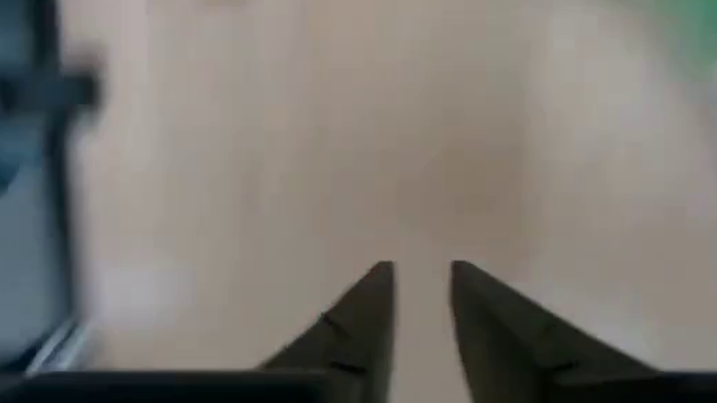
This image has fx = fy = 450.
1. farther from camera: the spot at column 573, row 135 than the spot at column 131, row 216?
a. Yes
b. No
b.
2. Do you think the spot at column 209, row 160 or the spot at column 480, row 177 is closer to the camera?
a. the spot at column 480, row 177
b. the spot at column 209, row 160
a.
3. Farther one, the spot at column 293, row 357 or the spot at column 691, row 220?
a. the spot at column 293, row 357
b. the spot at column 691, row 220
b.
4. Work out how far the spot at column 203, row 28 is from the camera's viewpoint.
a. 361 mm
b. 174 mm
b.
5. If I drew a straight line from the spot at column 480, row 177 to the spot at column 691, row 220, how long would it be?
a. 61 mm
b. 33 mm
a.
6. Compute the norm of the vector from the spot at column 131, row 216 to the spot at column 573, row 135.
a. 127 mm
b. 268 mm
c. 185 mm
c.
